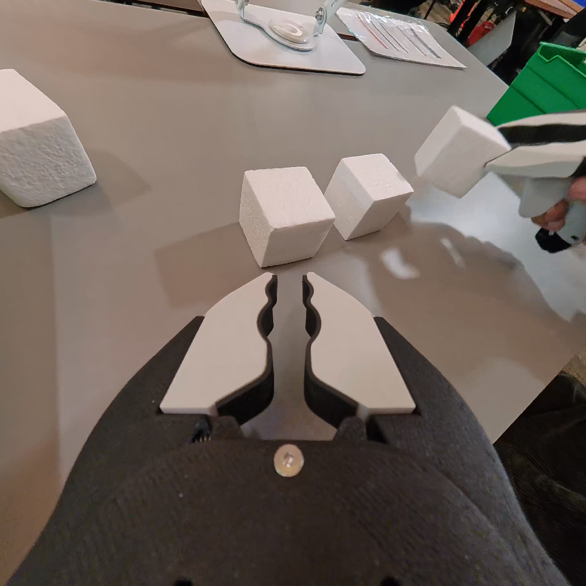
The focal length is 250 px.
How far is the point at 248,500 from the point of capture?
4.5 centimetres

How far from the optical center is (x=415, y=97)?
418mm

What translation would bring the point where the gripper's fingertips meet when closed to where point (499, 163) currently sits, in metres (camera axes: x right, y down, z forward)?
(0.173, -0.098, 0.060)

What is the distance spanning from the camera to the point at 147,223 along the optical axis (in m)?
0.18

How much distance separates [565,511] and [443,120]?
328 millimetres

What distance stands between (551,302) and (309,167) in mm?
302

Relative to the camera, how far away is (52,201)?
0.552ft

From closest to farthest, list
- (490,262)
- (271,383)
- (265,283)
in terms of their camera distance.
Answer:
(271,383) → (265,283) → (490,262)

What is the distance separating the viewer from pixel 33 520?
0.10 m

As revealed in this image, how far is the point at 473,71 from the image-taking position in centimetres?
57.0

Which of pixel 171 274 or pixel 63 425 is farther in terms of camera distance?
pixel 171 274

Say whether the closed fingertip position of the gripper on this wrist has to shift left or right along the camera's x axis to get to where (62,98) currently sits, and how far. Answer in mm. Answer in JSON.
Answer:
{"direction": "left", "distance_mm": 195}

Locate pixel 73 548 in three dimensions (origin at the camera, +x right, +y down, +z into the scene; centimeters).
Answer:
(-3.5, 4.1, 4.0)

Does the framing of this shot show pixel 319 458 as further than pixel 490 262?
No

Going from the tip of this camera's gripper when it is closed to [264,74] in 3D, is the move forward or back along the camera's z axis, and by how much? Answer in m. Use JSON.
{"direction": "forward", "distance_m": 0.173}

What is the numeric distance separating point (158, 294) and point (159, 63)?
278 millimetres

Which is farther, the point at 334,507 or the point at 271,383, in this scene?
the point at 271,383

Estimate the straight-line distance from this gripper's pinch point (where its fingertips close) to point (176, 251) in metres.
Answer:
0.09

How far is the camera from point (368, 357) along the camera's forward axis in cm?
7.8

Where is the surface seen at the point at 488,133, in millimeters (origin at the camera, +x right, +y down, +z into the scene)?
(163, -133, 205)

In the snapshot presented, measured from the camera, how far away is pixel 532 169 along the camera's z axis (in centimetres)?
19.5

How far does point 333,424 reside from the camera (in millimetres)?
75

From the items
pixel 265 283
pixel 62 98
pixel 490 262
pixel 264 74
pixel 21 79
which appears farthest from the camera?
pixel 264 74

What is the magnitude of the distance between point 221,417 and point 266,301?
0.05m

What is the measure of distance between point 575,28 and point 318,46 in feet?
11.42

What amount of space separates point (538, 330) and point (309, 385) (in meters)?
0.29

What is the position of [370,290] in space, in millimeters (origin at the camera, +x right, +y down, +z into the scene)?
(66, -2, 210)
